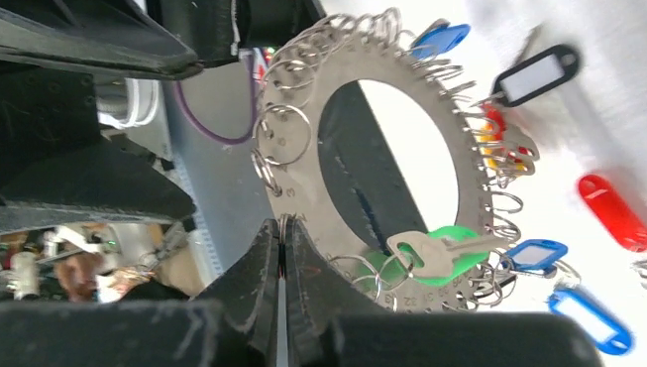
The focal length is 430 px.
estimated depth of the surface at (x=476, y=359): 3.2 centimeters
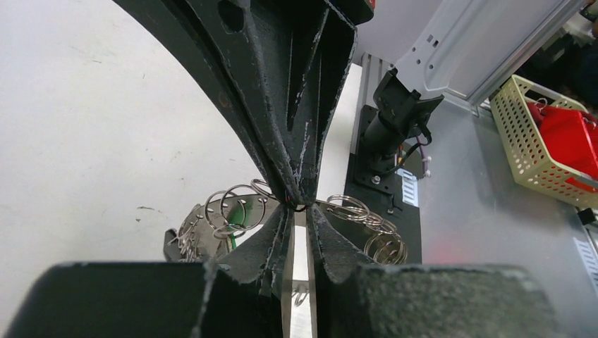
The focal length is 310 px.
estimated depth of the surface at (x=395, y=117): 43.9 centimeters
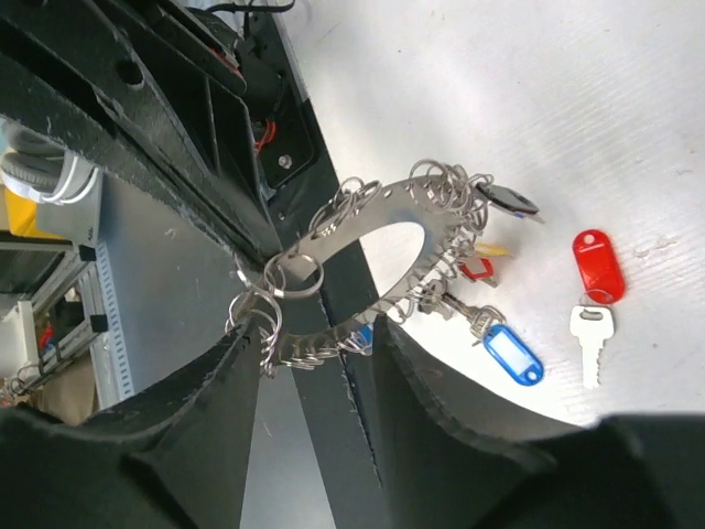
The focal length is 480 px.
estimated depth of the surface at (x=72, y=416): 87.1 centimeters
